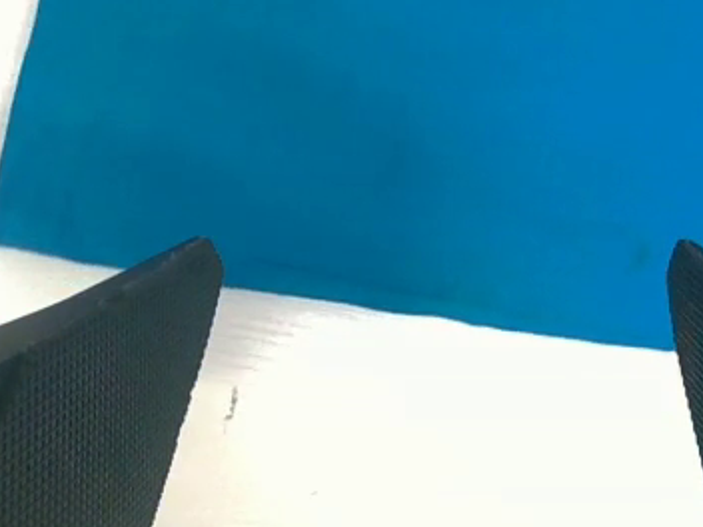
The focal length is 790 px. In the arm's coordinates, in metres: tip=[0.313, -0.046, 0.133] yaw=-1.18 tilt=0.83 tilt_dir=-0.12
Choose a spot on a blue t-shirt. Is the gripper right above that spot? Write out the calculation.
Blue t-shirt: at (490, 16)
Going straight down, the gripper lands at: (276, 153)
Offset right in the picture ≈ 0.078 m
Offset up in the picture ≈ 0.044 m
Picture right, in the arm's axes = (cos(yaw), sin(yaw)) = (cos(-1.18), sin(-1.18)) = (0.381, -0.925)
Picture up, in the arm's axes = (-sin(yaw), cos(yaw)) = (0.925, 0.381)
Move = offset right × picture right + offset up × picture up = 0.078 × (0.381, -0.925) + 0.044 × (0.925, 0.381) = (0.070, -0.055) m
New position = tip + move = (0.313, -0.046) + (0.070, -0.055) = (0.383, -0.101) m
Length of the move = √(0.070² + (-0.055)²) = 0.089 m
Lined up (within 0.02 m)? 0.089 ≥ 0.02, so no
